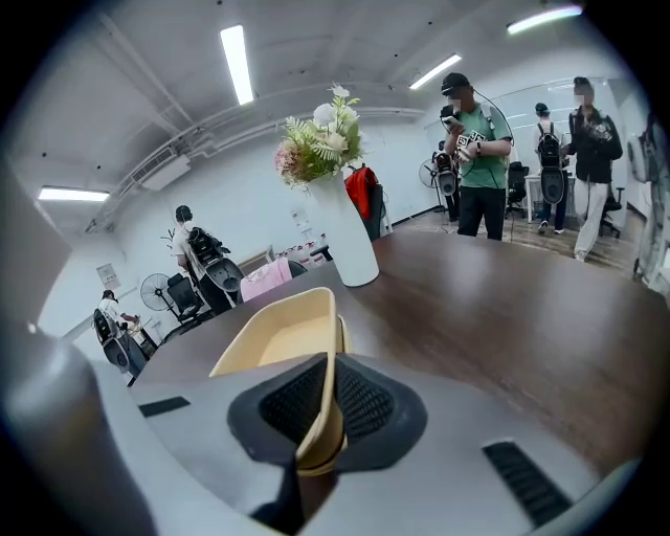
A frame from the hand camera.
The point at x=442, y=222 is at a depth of 2.77 m.
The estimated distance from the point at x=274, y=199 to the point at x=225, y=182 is 1.05 m.
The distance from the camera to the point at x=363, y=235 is 0.32 m.
